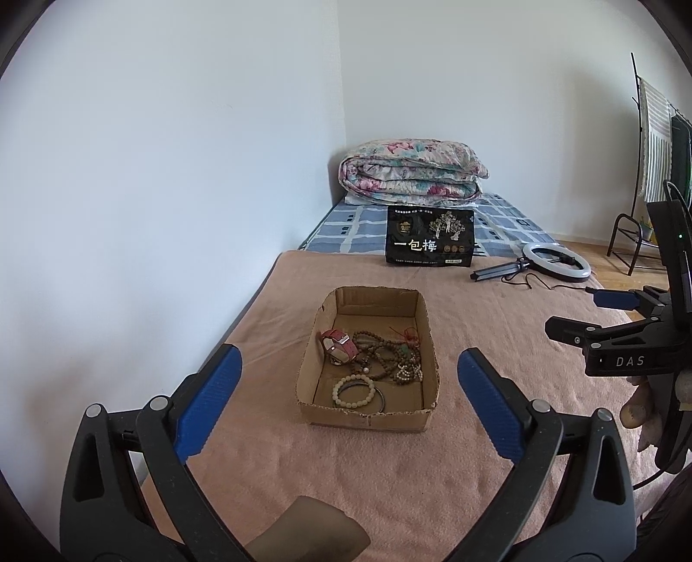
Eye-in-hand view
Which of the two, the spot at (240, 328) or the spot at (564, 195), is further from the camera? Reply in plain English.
the spot at (564, 195)
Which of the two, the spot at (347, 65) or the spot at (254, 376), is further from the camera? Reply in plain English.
the spot at (347, 65)
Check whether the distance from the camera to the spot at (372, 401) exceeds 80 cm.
no
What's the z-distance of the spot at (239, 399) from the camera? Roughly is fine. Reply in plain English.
35 cm.
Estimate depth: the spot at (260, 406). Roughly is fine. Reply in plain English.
Its depth is about 34 cm.
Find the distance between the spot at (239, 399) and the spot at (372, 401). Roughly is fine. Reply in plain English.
Estimated: 20 cm.
